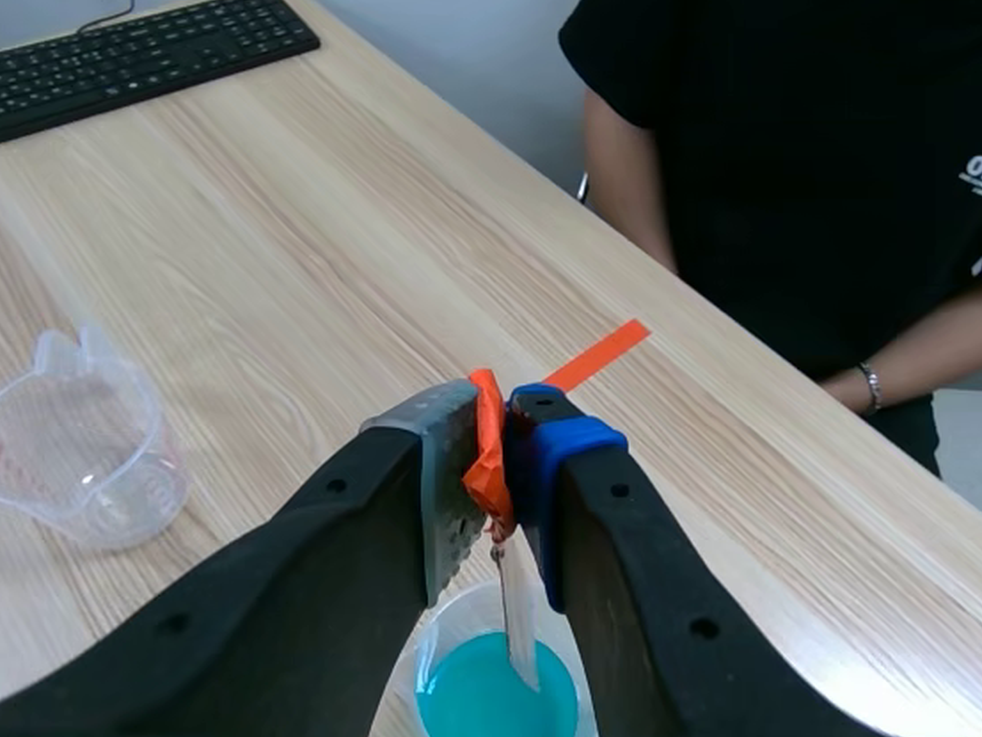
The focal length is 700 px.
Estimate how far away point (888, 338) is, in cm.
68.5
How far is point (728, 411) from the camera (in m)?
0.522
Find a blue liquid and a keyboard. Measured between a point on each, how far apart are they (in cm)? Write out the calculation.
Blue liquid: at (482, 716), depth ≈ 36.5 cm
Keyboard: at (64, 79), depth ≈ 64.8 cm
Gap in the image plane ≈ 63.6 cm
Depth gap = 64.8 - 36.5 = 28.3 cm
Distance = sqrt(gap in the image plane^2 + depth gap^2) = sqrt(63.6^2 + 28.3^2) = 69.6 cm
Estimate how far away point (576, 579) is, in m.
0.097
